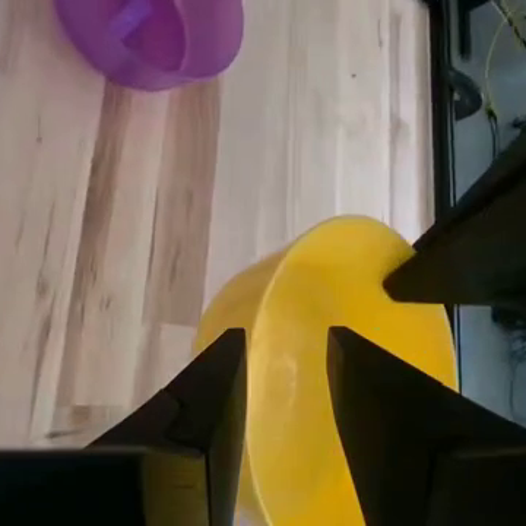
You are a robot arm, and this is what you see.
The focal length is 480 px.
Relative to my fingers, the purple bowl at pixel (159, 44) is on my left.
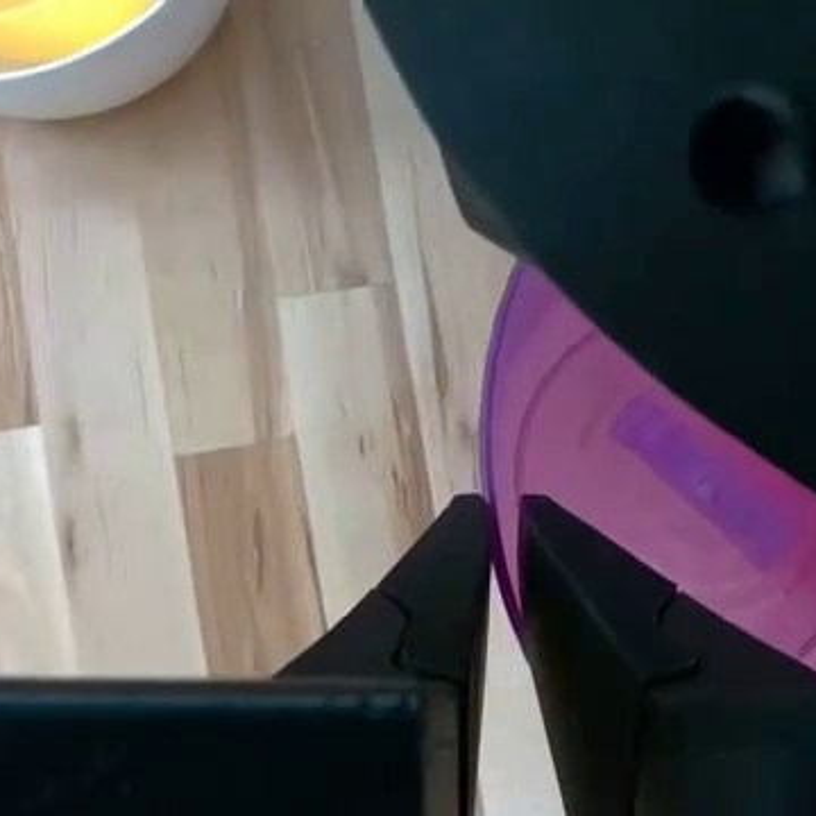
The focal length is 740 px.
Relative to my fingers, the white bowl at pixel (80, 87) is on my left.
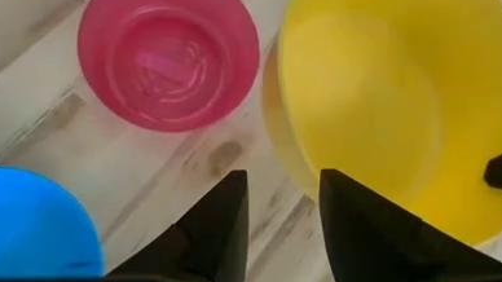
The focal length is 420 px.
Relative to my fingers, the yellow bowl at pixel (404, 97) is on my right.
